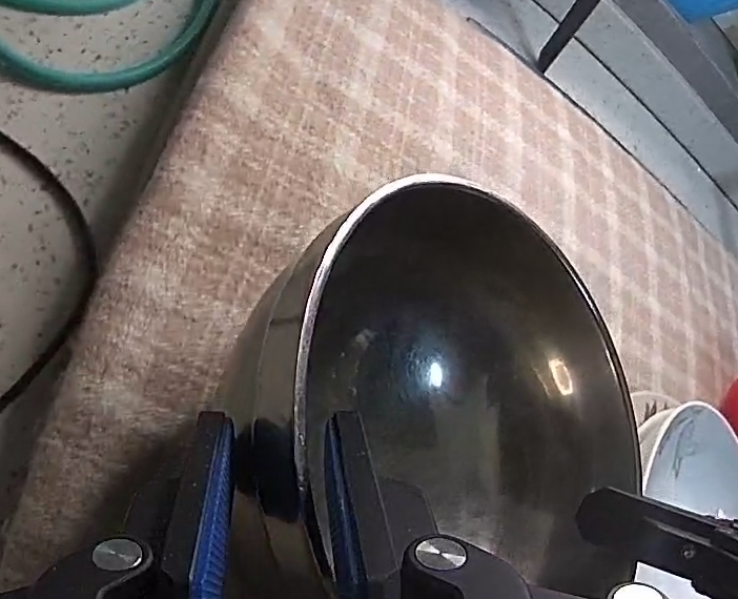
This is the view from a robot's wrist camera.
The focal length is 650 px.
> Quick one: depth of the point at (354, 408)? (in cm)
17.3
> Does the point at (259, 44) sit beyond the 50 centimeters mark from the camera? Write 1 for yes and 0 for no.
0
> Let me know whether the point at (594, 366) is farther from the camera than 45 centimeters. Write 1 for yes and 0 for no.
0
